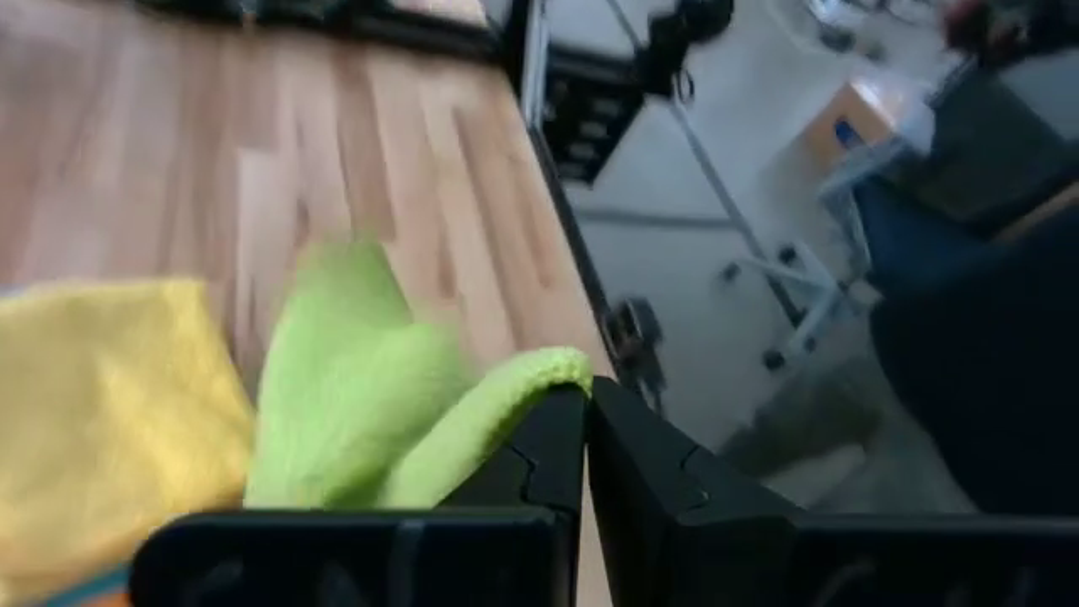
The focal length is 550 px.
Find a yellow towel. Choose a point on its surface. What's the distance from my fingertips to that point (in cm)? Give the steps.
Where the fingertips would meet: pixel (593, 403), depth ≈ 11.0 cm
Yellow towel: pixel (125, 410), depth ≈ 29.4 cm
Forward = object depth - fingertip depth = 29.4 - 11.0 = 18.4 cm
Right of the fingertips ≈ -23.7 cm
Down from the fingertips ≈ 3.7 cm
Straight-line distance = sqrt(forward^2 + right^2 + down^2) = sqrt(18.4^2 + (-23.7)^2 + 3.7^2) = 30.2 cm
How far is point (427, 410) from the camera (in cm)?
13.6
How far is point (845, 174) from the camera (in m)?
1.78
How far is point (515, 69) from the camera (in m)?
0.74
